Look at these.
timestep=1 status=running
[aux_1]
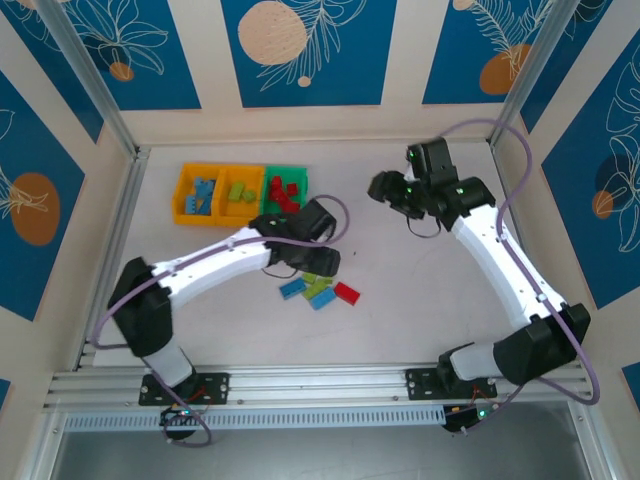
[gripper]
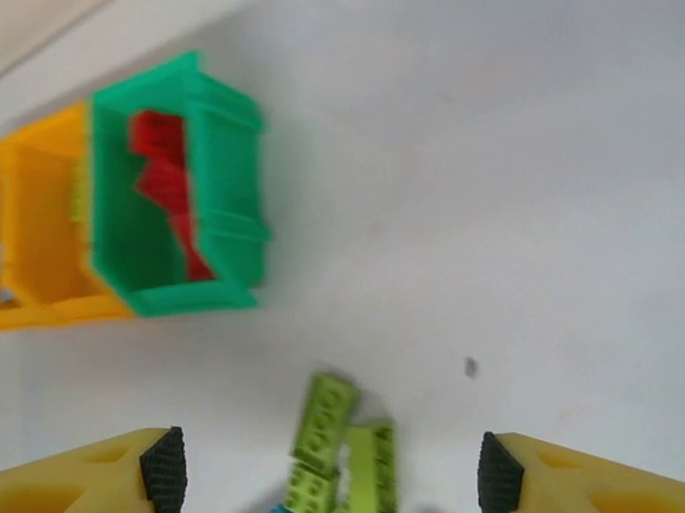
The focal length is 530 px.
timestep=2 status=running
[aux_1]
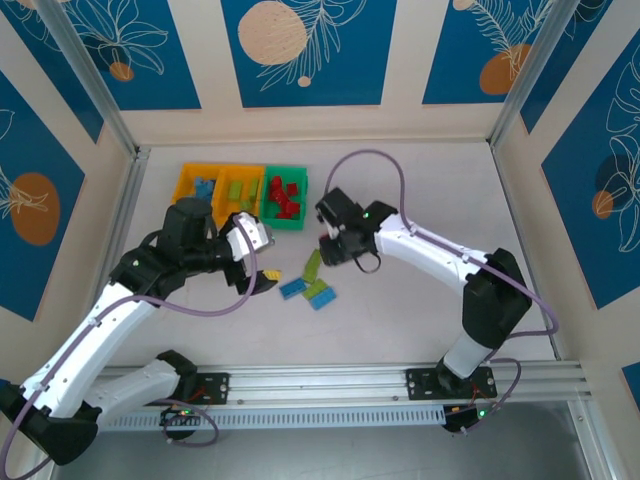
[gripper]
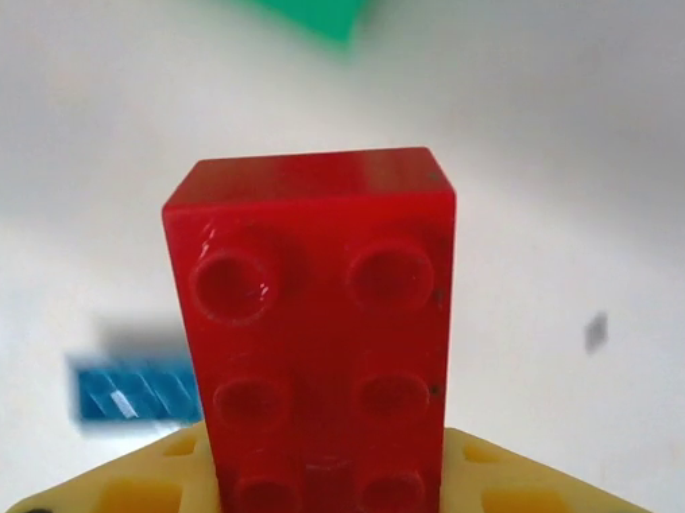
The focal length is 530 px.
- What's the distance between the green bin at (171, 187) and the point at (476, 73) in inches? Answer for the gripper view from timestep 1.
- 9.4 inches or so.
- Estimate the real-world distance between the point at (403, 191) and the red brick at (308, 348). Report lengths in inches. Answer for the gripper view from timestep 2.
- Roughly 0.9 inches in a straight line.
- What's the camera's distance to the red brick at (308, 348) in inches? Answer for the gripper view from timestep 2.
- Estimated at 2.6 inches.
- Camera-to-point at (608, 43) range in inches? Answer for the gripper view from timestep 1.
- The point at (608, 43) sits about 12.1 inches away.
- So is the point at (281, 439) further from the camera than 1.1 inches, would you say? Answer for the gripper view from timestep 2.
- Yes
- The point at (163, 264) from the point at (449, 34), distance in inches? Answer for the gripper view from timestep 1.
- My estimate is 11.4 inches.
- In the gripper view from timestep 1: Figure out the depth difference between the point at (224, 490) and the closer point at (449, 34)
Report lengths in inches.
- Estimated 2.3 inches.
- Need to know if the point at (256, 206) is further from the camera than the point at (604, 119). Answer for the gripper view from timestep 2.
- No
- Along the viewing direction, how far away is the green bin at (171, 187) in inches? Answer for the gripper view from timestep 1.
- Somewhere near 16.3 inches.
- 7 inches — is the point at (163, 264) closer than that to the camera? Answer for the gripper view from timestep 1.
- No
